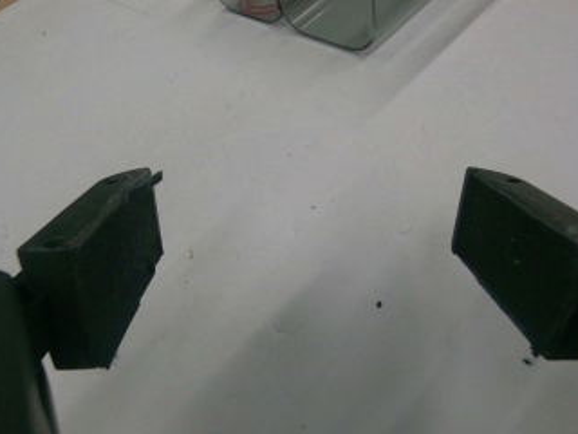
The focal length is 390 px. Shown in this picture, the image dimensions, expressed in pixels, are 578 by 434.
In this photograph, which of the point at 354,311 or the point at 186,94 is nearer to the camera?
the point at 354,311

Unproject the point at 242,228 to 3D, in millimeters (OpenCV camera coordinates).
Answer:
(-17, 4, 145)

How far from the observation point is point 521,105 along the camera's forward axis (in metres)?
0.148

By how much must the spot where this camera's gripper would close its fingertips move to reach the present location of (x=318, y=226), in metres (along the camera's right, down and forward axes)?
(0.006, 0.008, 0.030)

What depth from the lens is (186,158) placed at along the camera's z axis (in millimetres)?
173

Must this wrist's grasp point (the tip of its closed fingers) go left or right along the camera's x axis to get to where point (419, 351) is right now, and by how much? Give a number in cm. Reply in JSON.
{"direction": "right", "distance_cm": 3.2}

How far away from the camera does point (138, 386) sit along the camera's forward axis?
0.121m

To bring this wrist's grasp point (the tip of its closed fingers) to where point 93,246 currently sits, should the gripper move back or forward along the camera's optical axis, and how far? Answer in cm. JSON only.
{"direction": "back", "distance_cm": 3.6}

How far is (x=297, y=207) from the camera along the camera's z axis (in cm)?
14.5

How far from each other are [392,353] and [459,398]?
19 mm

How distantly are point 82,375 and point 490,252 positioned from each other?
0.127 metres

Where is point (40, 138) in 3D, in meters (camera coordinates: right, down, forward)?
(-0.133, -0.042, 0.208)

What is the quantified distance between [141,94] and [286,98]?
8.3 centimetres

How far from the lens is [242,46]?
213mm

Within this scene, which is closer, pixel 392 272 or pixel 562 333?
pixel 562 333

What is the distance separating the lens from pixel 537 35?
166 millimetres

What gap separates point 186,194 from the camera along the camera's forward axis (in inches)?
6.34

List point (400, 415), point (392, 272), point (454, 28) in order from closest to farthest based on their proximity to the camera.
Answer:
point (400, 415), point (392, 272), point (454, 28)

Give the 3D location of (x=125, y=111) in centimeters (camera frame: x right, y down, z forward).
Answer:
(-8.5, -5.5, 20.4)

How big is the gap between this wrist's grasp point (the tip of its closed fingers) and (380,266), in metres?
0.036

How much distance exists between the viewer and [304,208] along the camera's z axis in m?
0.144

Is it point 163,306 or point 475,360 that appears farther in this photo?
point 163,306

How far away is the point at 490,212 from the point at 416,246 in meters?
0.038

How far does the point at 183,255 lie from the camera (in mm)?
144

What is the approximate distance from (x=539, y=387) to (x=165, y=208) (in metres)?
0.137

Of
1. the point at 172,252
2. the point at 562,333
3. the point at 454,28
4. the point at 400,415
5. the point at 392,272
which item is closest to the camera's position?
the point at 562,333
